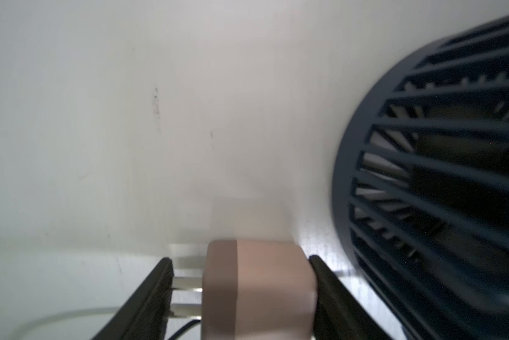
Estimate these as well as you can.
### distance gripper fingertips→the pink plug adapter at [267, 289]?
2.5 cm.

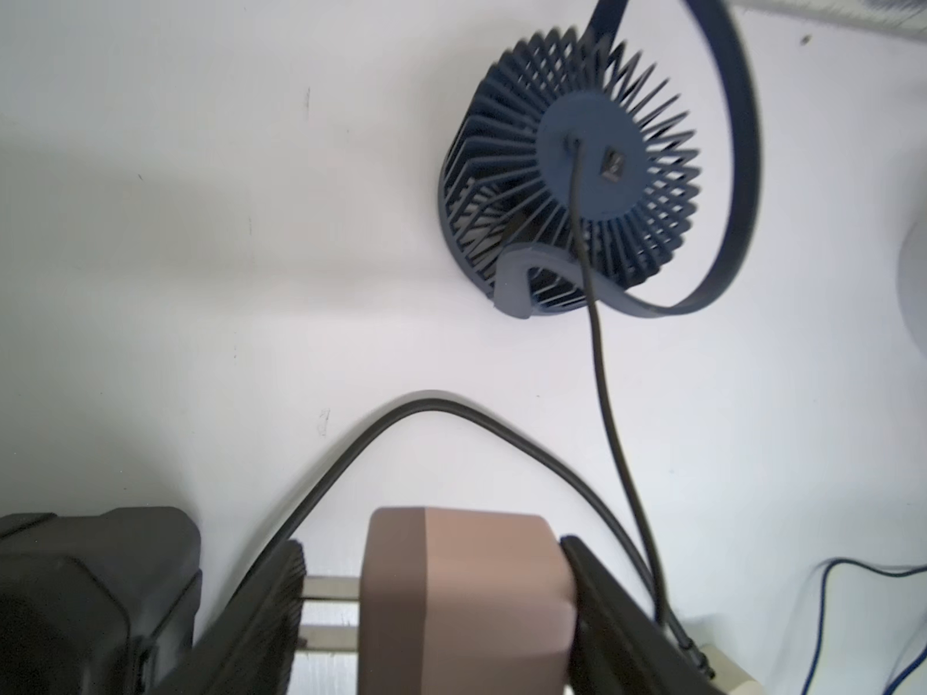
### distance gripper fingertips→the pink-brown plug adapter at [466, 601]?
2.9 cm.

